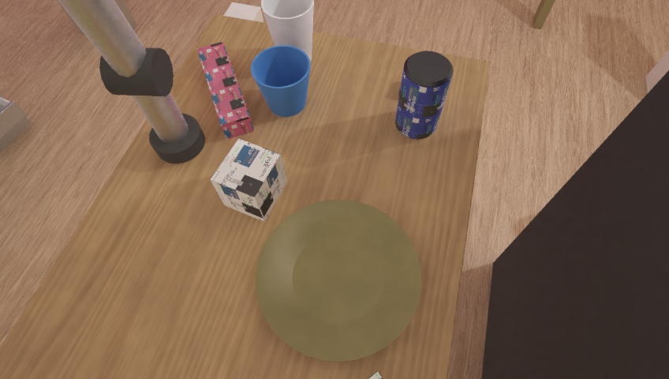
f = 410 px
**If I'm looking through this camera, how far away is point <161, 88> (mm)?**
Roughly 507 mm.

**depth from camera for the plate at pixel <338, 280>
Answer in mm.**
Roughly 526 mm.

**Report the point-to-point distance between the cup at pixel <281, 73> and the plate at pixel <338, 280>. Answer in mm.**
Roughly 351 mm.

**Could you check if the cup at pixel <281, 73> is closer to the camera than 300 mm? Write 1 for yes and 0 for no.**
0

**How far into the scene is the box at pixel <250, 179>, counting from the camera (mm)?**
Roughly 524 mm.

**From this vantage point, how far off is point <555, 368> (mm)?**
Roughly 799 mm.

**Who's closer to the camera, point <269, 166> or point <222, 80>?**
Point <269, 166>.

